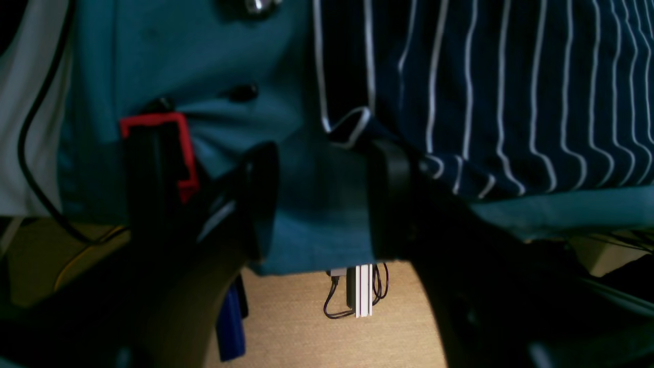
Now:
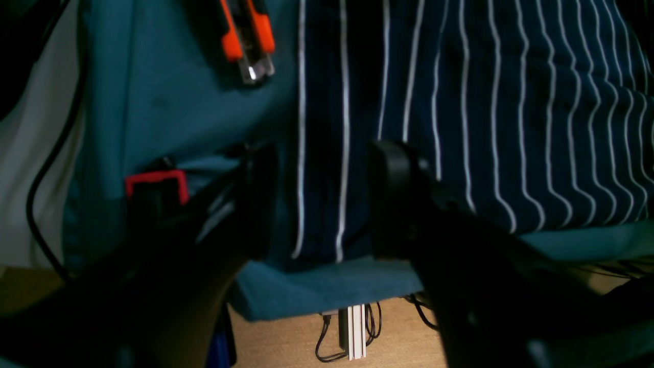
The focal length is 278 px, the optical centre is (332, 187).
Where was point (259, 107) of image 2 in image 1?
[266, 42]
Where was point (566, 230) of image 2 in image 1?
[600, 192]
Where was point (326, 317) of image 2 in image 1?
[334, 278]
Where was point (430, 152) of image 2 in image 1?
[460, 101]
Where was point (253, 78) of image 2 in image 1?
[259, 7]
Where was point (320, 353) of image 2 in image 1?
[328, 311]
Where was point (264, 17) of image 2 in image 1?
out of view
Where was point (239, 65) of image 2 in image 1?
out of view
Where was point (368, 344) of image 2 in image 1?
[374, 304]
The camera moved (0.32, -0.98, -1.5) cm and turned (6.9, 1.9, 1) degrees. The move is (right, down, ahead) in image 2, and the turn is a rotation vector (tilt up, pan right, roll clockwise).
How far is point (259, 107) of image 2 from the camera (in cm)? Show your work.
In image 1: (266, 42)
Lens distortion: small
Without the rotation = (266, 42) rotated by (-6.9, -1.9, -1) degrees = (258, 82)
Parallax in y = 82 − 107 = -25 px
Pixels from centre = 82 − 187 = -105 px
Depth = (focal length × move down − pixels from centre × move ahead) / parallax = (278 × (-0.98) − (-105) × (-1.5)) / (-25) = (-272.44 − 157.5) / (-25) = -429.94 / (-25) = 17.2 cm
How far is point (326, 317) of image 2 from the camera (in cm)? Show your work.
In image 1: (334, 278)
Lens distortion: small
Without the rotation = (334, 278) rotated by (-6.9, -1.9, -1) degrees = (327, 317)
Parallax in x = 327 − 326 = 1 px, too small to triangulate
Estimated depth ≈ 95.3 cm
